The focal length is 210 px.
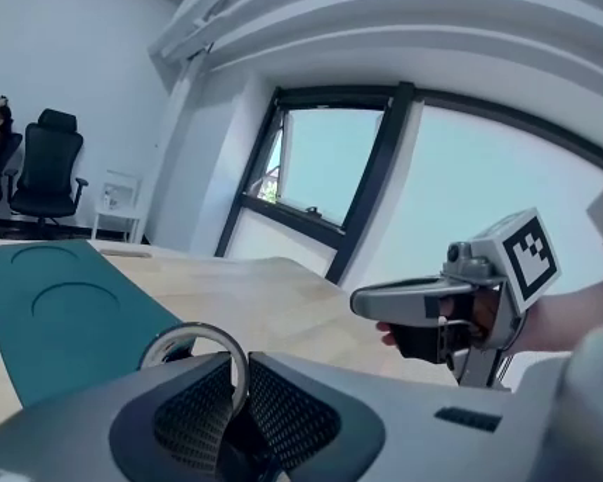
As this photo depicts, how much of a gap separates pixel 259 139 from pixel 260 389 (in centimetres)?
169.9

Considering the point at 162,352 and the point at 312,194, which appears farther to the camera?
the point at 312,194

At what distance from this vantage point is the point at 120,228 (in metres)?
1.825

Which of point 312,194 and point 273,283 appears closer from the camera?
point 273,283

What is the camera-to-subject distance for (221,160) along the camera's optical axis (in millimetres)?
1370

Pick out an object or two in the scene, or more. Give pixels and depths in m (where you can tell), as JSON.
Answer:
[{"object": "teal lid", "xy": [63, 309], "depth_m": 0.103}, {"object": "thin silver ring", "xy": [197, 339]}]

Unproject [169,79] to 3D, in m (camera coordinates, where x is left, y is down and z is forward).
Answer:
(1.272, -1.761, 1.641)

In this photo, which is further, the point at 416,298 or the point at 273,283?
the point at 273,283

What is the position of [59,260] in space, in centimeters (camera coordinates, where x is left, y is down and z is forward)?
(27.7, 2.1, 14.5)

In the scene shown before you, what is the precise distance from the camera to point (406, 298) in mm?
176

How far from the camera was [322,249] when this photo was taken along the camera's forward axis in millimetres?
1261

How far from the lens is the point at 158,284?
1.062ft

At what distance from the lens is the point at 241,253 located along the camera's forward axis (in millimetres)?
1616

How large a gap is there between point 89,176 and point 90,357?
2376 mm

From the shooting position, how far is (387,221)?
1129mm

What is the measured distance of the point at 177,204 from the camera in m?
1.637

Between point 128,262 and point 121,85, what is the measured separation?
7.373ft

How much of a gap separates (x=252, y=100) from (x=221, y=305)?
1.535m
